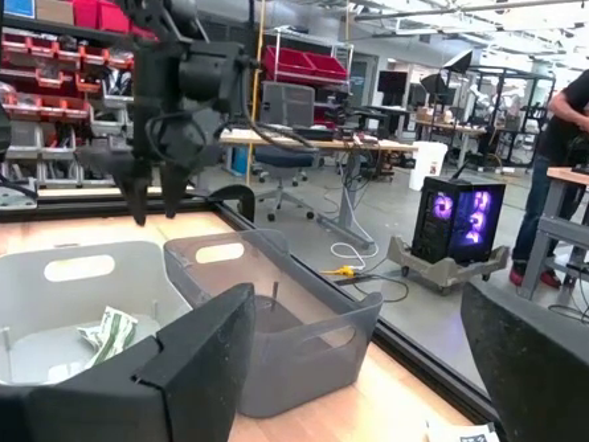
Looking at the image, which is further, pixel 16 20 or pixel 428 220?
pixel 428 220

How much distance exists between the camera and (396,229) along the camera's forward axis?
10.456ft

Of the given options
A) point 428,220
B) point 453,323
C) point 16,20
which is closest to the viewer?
point 16,20

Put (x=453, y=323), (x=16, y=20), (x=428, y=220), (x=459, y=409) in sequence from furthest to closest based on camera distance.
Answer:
1. (x=428, y=220)
2. (x=453, y=323)
3. (x=16, y=20)
4. (x=459, y=409)

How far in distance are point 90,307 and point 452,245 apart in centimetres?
209.0

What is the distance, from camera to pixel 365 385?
1.269 feet

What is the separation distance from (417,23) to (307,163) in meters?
2.91

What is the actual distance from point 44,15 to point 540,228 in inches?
91.33

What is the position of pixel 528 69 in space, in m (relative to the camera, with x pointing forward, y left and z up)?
(4.647, -2.621, 1.694)

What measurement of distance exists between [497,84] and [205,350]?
5163 mm

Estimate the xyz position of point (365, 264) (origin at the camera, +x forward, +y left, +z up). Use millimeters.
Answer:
(2551, -431, -258)

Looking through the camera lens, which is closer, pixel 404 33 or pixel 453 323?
pixel 453 323

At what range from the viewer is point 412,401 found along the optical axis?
374mm

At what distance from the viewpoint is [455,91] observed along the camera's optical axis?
14.571 feet

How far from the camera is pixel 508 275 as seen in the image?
254.9 centimetres

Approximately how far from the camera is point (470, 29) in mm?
4656

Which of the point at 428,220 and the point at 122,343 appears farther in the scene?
the point at 428,220

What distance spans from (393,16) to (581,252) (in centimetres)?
339.4

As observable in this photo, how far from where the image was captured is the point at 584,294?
7.756ft

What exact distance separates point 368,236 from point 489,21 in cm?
317.6

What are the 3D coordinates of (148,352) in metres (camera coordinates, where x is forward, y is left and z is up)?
(0.068, 0.023, -0.021)

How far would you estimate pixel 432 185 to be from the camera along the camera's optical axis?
225.5cm

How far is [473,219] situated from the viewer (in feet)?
7.41
